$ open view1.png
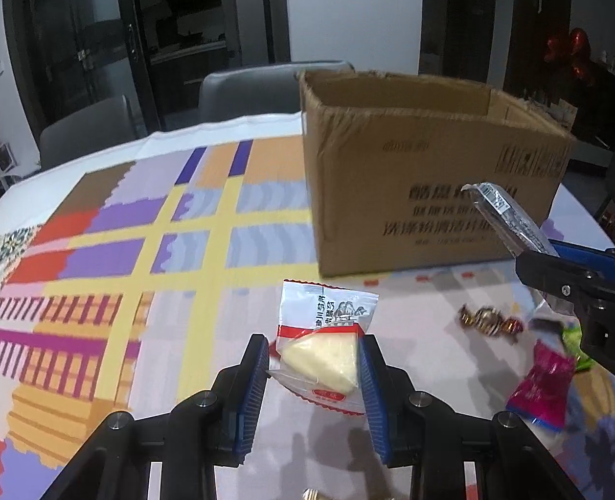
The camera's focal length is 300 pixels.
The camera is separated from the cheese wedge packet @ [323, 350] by 11.3 cm.
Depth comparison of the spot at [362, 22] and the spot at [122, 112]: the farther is the spot at [362, 22].
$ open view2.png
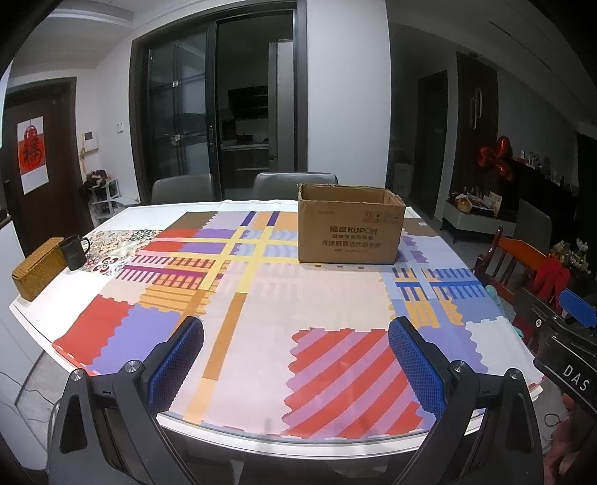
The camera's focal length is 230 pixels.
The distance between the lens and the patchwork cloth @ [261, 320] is 38.1 cm.
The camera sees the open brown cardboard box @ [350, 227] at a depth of 47.7 cm.
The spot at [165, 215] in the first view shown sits 36.3 cm from the camera.
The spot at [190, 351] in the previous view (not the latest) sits 22.3 cm from the camera.
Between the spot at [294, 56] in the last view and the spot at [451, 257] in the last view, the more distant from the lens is the spot at [294, 56] in the last view.
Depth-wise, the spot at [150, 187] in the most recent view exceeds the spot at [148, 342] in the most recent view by 152.0 cm.
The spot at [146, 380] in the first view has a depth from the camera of 20.4 cm.
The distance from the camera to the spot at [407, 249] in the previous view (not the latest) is 24.9 cm.
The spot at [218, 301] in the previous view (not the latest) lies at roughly 25.9 cm from the camera.
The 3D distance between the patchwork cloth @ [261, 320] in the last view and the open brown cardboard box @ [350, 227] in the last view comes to 26.4 cm.
